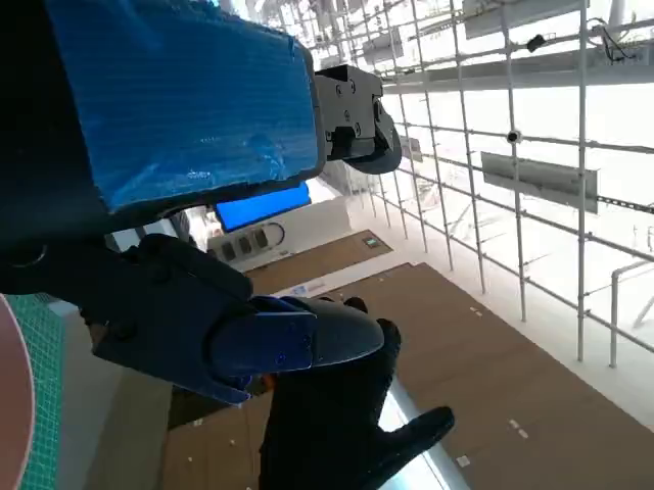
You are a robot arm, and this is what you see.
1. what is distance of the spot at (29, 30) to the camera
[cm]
4.5 cm
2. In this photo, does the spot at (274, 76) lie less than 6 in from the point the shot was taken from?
yes
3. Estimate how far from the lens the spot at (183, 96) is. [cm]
5.4 cm
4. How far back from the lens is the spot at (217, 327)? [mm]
76 mm
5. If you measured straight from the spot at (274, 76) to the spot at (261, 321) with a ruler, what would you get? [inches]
1.7 in
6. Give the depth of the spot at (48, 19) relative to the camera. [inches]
1.8 in
